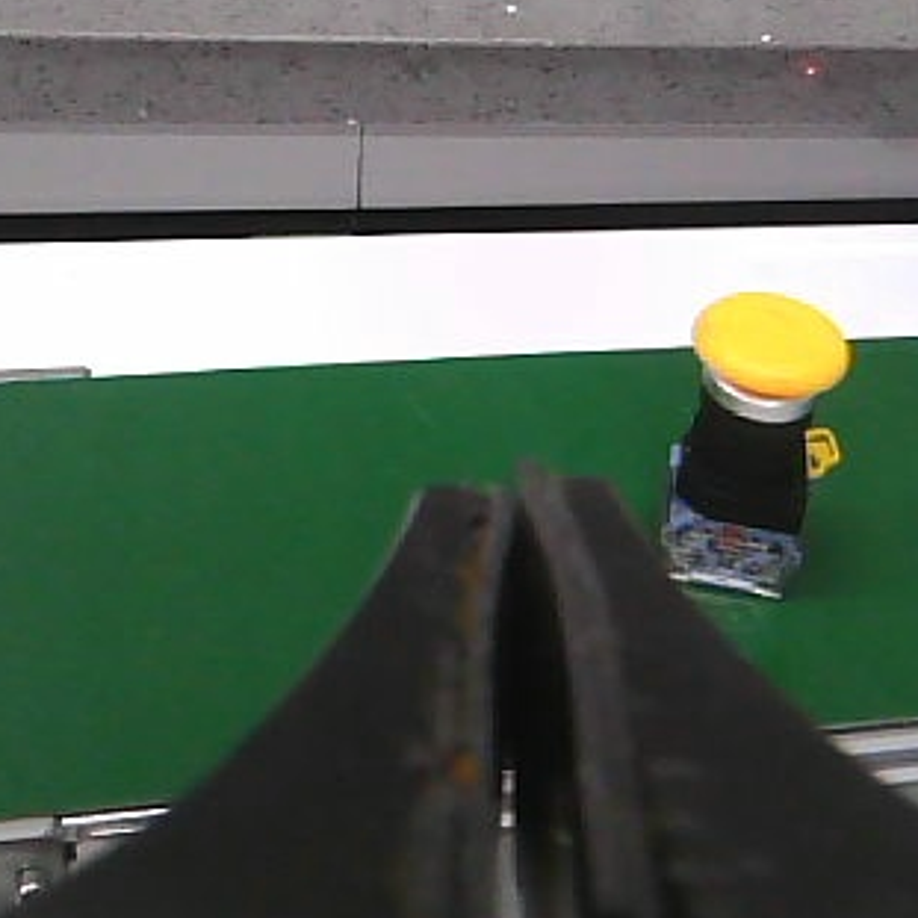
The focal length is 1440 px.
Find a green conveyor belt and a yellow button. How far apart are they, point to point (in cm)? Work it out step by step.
Green conveyor belt: at (39, 597), depth ≈ 36.0 cm
Yellow button: at (774, 346), depth ≈ 36.2 cm
Offset across the image ≈ 19.3 cm
Depth offset = 36.2 - 36.0 = 0.2 cm
Straight-line distance = √(offset across the image² + depth offset²) = √(19.3² + 0.2²) = 19.3 cm
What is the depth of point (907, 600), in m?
0.381
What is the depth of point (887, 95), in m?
0.636
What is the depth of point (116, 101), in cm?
58.2
